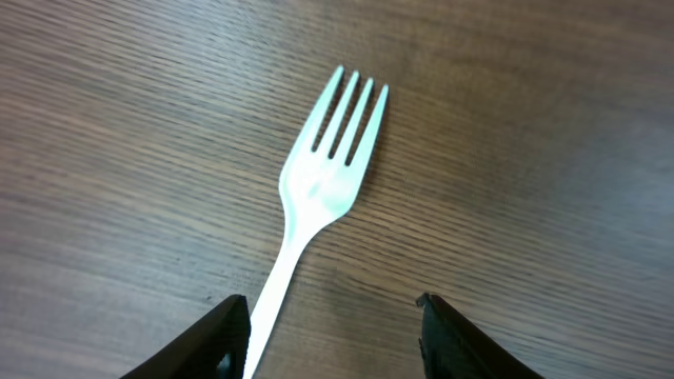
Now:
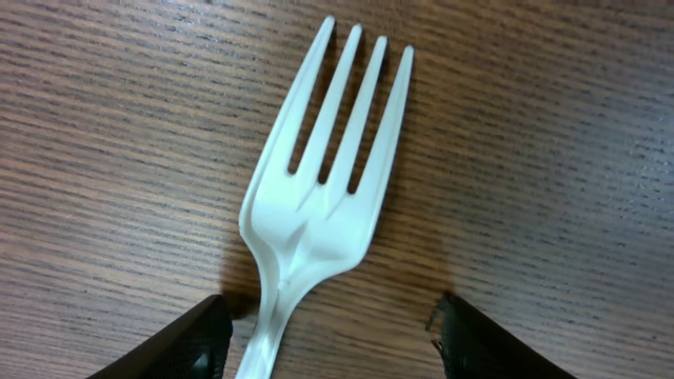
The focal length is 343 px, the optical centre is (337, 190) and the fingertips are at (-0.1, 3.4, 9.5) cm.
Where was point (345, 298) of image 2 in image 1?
[358, 251]
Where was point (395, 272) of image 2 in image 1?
[395, 233]
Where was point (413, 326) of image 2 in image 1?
[405, 276]
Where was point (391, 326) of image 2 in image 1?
[388, 274]
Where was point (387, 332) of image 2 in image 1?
[385, 278]
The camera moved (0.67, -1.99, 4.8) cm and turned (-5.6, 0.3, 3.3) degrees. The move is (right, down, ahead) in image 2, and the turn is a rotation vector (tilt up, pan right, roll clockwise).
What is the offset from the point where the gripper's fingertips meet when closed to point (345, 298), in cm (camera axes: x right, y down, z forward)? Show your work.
Match in image 1: (358, 251)
Lens distortion: small
With the camera's turn undone = (358, 251) rotated by (5.6, -0.3, -3.3) degrees = (358, 216)
Shift in y = 216 - 298 = -82 px
Pixels from centre = 216 - 190 = 26 px
Depth = (focal length * move down - pixels from centre * move ahead) / shift = (343 * (-1.99) - 26 * 4.8) / (-82) = (-682.57 - 124.8) / (-82) = -807.37 / (-82) = 9.8 cm
Right of the camera = (x - centre x) * depth / focal length = (345 - 337) * 9.8 / 343 = 0.2 cm
Down from the camera = (y - centre y) * depth / focal length = (298 - 190) * 9.8 / 343 = 3.1 cm
From the fingertips = (right, down, depth) - fingertips = (0.2, 3.1, 9.8) - (-0.1, 3.4, 9.5) = (0.3, -0.3, 0.3) cm
If I closed now, would that point be between the fingertips? yes
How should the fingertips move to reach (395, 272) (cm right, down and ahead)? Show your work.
Match in image 1: (395, 233)
Lens distortion: small
With the camera's turn undone = (395, 233) rotated by (5.6, -0.3, -3.3) degrees = (394, 196)
Shift in y = 196 - 272 = -76 px
Pixels from centre = 196 - 190 = 6 px
Depth = (focal length * move down - pixels from centre * move ahead) / shift = (343 * (-1.99) - 6 * 4.8) / (-76) = (-682.57 - 28.8) / (-76) = -711.37 / (-76) = 9.4 cm
Right of the camera = (x - centre x) * depth / focal length = (395 - 337) * 9.4 / 343 = 1.6 cm
Down from the camera = (y - centre y) * depth / focal length = (272 - 190) * 9.4 / 343 = 2.2 cm
From the fingertips = (right, down, depth) - fingertips = (1.6, 2.2, 9.4) - (-0.1, 3.4, 9.5) = (1.7, -1.2, -0.1) cm
If I closed now, would that point be between the fingertips? maybe
